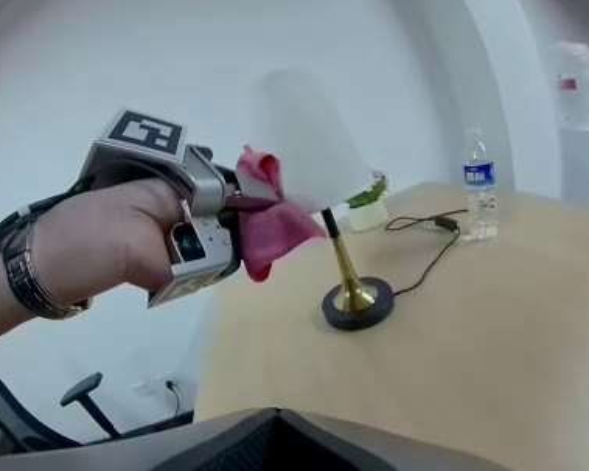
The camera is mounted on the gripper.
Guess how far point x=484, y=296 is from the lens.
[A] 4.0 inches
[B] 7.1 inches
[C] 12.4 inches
C
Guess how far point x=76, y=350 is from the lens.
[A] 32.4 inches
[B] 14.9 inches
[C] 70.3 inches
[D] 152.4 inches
A
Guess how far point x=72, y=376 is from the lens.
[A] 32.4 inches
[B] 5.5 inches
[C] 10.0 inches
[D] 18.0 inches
A
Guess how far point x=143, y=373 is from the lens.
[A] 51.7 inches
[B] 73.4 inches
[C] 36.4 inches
C
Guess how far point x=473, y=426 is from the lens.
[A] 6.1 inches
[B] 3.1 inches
A
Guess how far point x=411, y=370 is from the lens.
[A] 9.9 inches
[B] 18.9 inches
A
